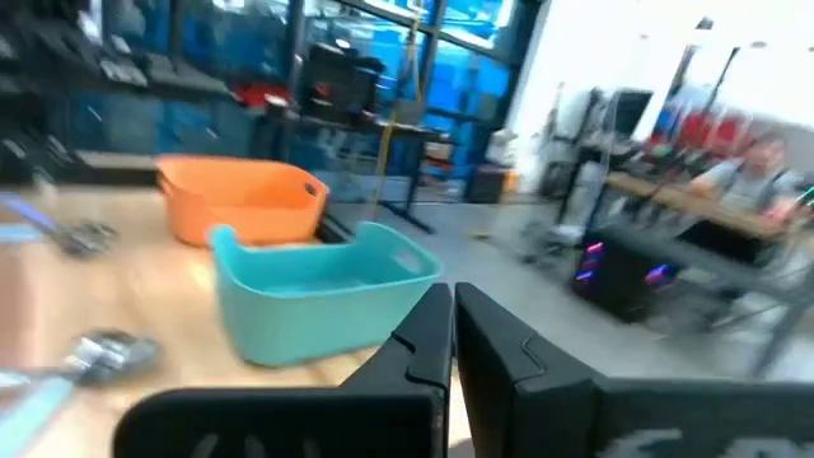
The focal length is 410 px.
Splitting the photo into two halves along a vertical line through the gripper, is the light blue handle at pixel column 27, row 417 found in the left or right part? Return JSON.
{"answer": "left"}
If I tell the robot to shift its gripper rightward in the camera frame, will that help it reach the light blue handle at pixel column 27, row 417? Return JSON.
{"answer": "no"}
